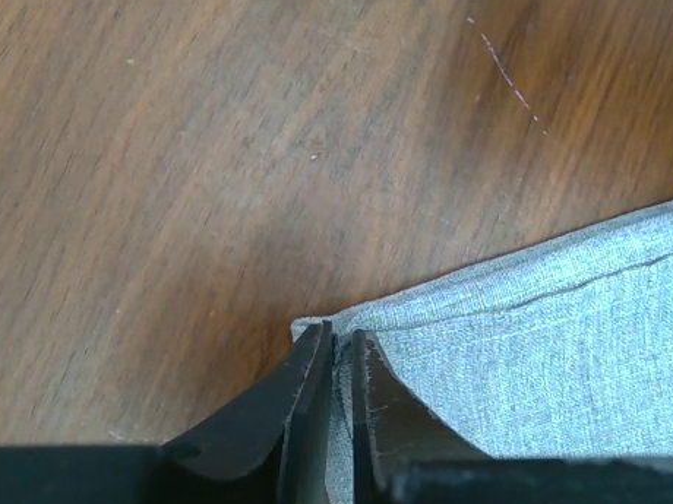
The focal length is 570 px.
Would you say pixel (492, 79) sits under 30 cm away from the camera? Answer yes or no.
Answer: Yes
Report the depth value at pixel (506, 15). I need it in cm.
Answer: 18 cm
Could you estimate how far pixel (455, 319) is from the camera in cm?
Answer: 17 cm
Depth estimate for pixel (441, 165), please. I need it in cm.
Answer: 17 cm
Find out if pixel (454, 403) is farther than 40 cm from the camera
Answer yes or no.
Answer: No
